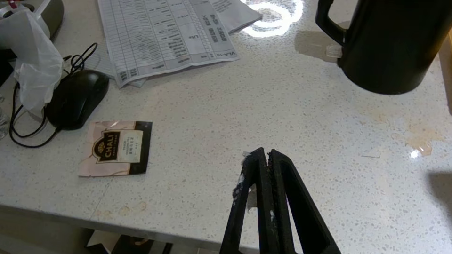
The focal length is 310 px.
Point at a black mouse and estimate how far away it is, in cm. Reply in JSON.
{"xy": [80, 92], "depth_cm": 43.8}
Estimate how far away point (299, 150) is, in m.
0.416
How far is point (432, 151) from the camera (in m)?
0.411
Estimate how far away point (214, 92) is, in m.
0.474
